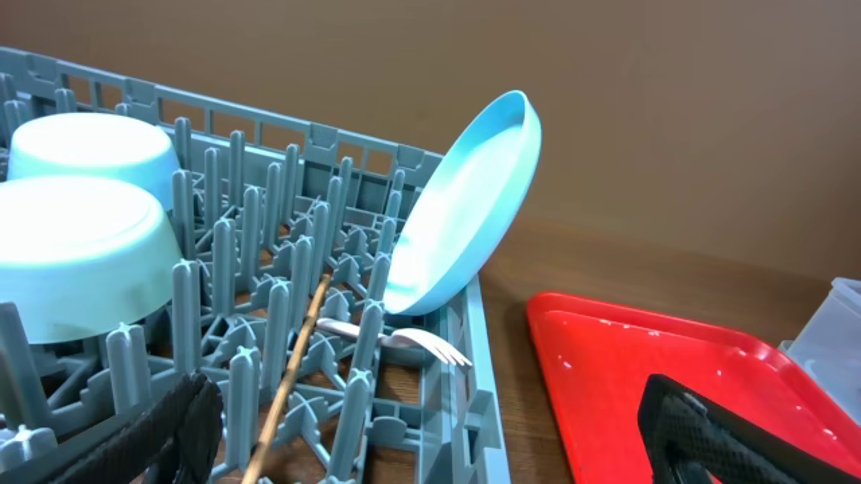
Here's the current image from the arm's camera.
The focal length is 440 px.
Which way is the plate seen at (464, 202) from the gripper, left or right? right
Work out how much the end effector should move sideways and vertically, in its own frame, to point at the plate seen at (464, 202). 2.6 cm to the right; 5.5 cm down
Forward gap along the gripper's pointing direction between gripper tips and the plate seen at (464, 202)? 26.4 cm
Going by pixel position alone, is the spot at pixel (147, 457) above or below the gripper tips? below
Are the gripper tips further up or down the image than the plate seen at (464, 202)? down
